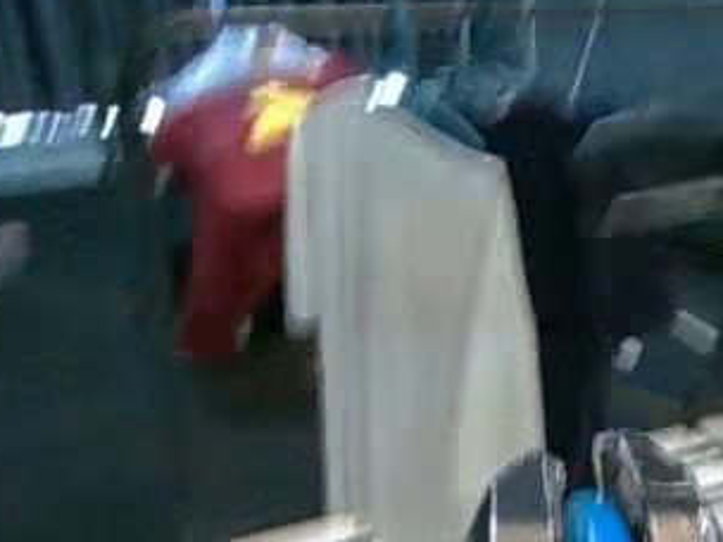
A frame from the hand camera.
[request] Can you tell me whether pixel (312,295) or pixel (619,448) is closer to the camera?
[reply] Pretty sure it's pixel (619,448).
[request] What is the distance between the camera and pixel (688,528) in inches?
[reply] 3.3 inches, roughly.
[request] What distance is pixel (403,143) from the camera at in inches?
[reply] Looks like 42.7 inches.
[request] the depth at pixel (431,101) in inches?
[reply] Around 41.5 inches.
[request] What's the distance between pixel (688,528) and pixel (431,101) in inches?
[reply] roughly 39.1 inches
